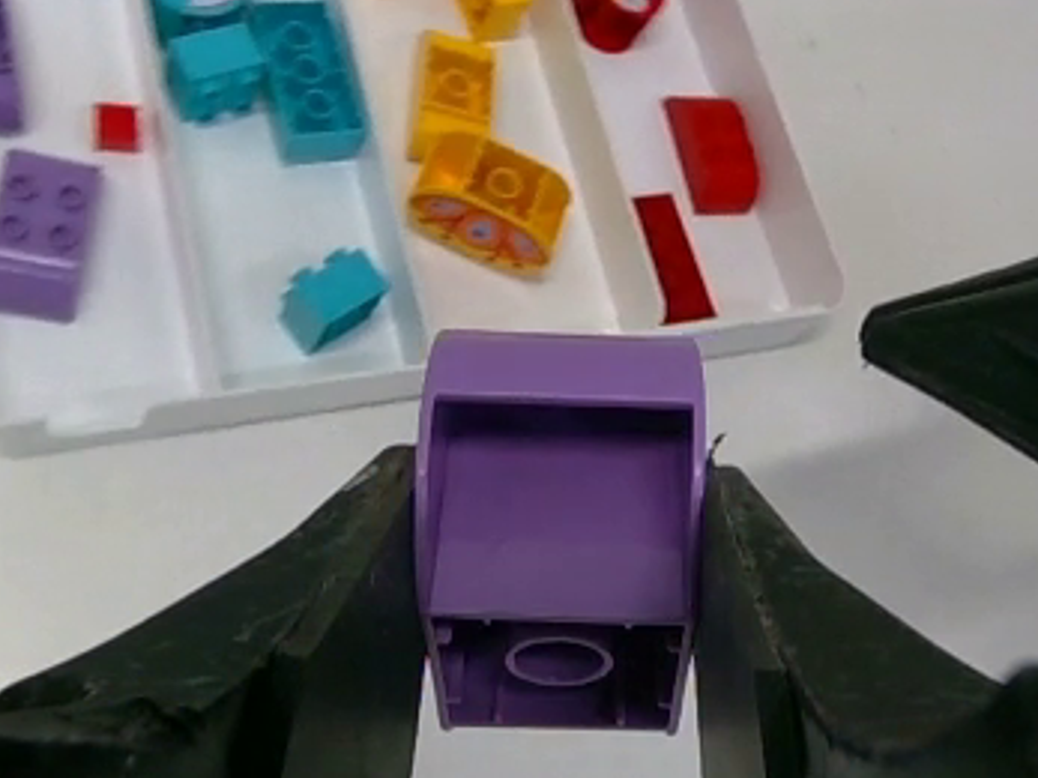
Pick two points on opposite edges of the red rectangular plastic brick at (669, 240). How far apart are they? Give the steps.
Real size ≈ 5.8 cm
Edge pixels: (658, 196), (690, 317)
Apparent size = √((690 − 658)² + (317 − 196)²) = 125 px
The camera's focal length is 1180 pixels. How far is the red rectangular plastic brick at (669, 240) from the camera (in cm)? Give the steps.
Depth = focal length × real size ÷ apparent size = 1180 × 5.8 ÷ 125 = 54.8 cm
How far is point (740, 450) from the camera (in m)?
0.530
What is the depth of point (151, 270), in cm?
43.8
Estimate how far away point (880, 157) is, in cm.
64.3
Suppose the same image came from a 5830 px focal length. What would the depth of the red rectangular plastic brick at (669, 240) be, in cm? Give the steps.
Depth = focal length × real size ÷ apparent size = 5830 × 5.8 ÷ 125 = 270.5 cm
